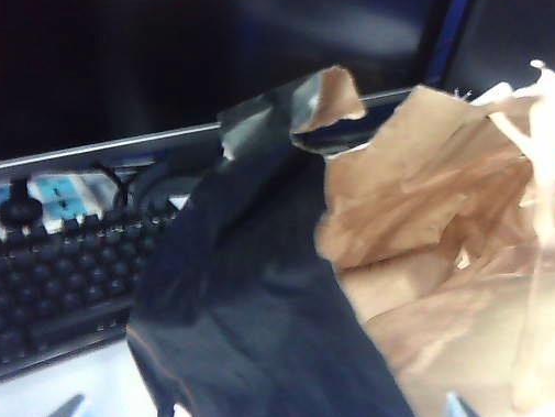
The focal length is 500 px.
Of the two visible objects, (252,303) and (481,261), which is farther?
(481,261)

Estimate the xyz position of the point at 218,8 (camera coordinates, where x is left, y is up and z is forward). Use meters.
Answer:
(0.052, 0.177, 0.447)

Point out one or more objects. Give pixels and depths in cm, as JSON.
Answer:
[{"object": "black keyboard", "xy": [30, 267], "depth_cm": 46.6}]

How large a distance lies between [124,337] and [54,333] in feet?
0.193

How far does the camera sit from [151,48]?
42.9 cm

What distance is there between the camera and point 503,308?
10.43 inches

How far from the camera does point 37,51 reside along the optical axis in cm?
37.7

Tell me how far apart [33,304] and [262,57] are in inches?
12.14

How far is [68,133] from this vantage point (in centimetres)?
42.7

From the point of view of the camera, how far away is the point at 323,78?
0.741ft

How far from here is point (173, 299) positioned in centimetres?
23.8

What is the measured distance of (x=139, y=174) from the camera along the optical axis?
2.015ft

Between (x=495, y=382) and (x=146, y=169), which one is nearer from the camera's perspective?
(x=495, y=382)

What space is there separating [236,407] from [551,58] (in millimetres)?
696

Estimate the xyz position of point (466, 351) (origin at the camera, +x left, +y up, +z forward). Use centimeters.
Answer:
(-9.2, -7.0, 23.8)

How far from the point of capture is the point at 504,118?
28.2 centimetres

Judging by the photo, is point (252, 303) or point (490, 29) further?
point (490, 29)

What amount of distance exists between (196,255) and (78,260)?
0.293m
